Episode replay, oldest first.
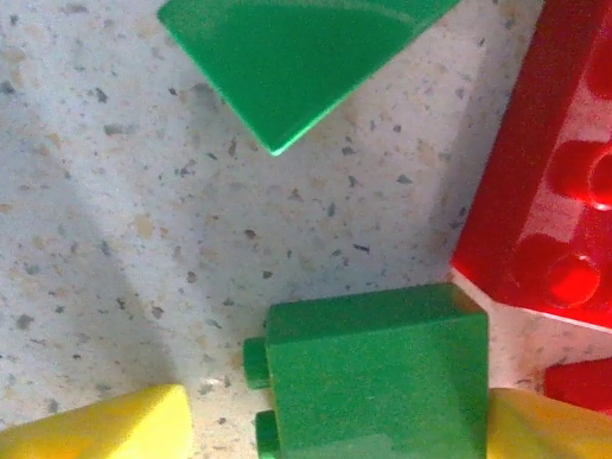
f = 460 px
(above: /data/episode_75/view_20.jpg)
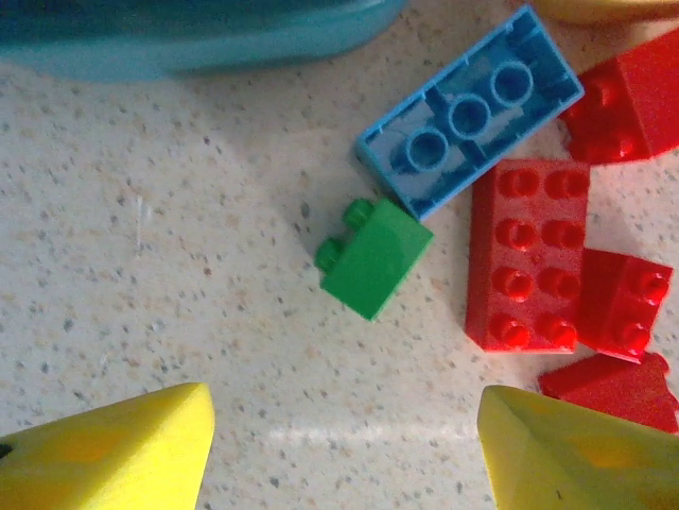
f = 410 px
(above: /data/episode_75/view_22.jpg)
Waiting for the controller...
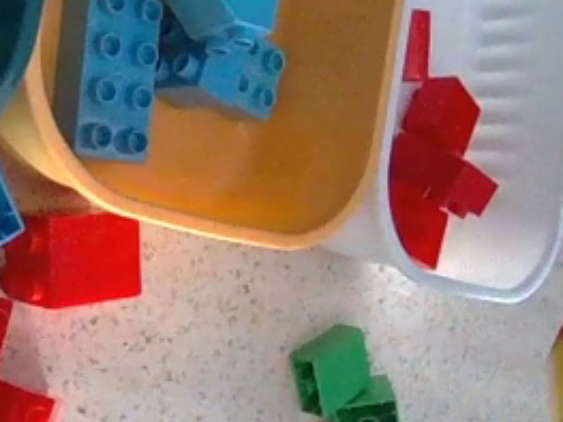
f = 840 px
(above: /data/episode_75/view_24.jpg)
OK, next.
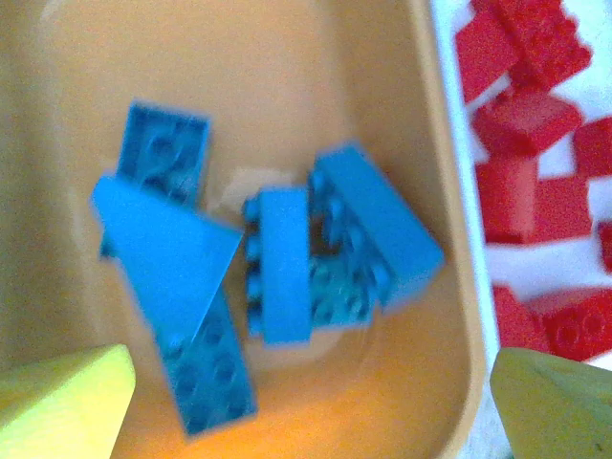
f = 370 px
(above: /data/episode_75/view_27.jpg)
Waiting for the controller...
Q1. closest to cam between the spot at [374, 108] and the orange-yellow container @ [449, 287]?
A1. the orange-yellow container @ [449, 287]

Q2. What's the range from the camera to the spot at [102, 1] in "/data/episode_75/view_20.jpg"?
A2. approximately 7.6cm

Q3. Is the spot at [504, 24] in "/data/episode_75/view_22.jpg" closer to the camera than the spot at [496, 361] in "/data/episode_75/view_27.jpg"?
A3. no

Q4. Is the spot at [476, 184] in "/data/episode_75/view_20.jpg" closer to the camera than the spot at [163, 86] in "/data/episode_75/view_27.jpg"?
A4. yes

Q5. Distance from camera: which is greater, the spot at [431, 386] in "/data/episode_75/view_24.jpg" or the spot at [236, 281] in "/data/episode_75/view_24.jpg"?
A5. the spot at [431, 386] in "/data/episode_75/view_24.jpg"

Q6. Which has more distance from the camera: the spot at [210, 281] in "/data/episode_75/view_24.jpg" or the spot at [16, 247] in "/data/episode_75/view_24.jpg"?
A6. the spot at [210, 281] in "/data/episode_75/view_24.jpg"

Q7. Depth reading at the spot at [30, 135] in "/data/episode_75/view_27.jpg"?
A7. approximately 15.1cm

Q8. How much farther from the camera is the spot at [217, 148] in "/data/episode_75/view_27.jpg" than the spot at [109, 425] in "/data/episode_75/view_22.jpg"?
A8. 10.5cm

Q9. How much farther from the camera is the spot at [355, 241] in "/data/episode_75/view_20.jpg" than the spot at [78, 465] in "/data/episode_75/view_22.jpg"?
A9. 2.9cm

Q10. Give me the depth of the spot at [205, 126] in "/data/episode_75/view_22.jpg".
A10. approximately 14.2cm

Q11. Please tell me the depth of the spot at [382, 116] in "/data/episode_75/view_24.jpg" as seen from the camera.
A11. approximately 34.1cm

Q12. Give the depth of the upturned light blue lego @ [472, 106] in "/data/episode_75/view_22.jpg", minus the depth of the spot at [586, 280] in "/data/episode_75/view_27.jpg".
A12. -8.9cm

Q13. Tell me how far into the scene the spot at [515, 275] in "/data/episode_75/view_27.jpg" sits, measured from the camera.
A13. approximately 20.4cm

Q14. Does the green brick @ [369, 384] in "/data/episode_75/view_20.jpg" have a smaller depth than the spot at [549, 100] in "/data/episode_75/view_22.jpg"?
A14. yes

